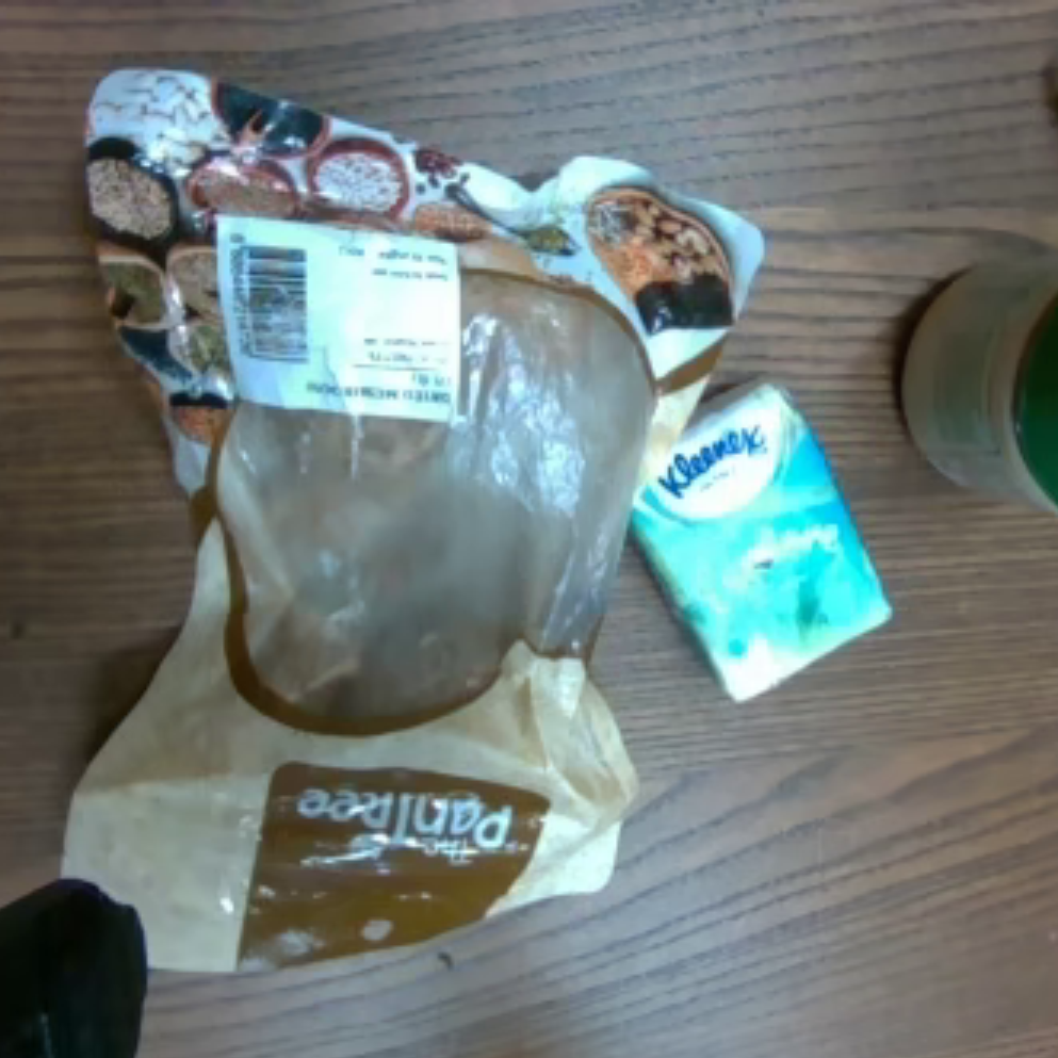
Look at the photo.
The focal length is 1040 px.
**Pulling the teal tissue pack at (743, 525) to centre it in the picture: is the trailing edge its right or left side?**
right

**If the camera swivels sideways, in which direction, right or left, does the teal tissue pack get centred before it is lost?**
right

